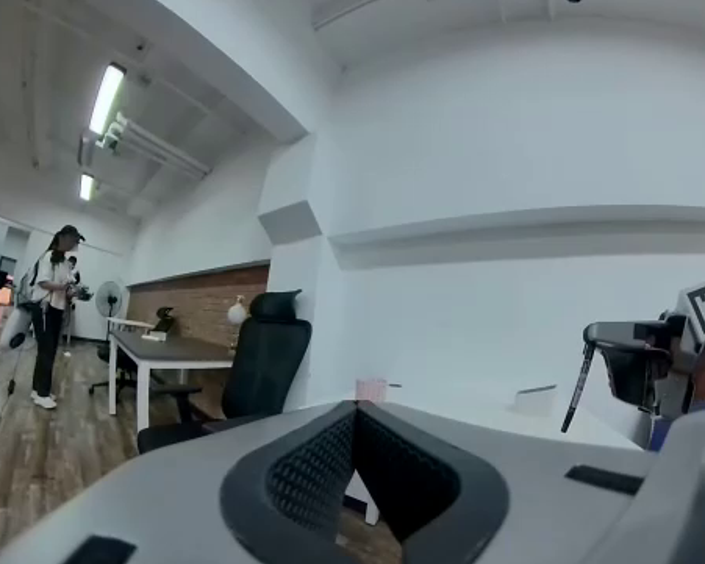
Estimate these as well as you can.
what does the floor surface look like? It has a brownish wood-plank pattern.
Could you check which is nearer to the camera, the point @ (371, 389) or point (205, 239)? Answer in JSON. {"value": "point @ (371, 389)"}
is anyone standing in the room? Yes, someone is standing over on the left side.
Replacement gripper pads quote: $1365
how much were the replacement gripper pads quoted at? $1365
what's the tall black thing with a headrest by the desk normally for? Sitting at a desk.
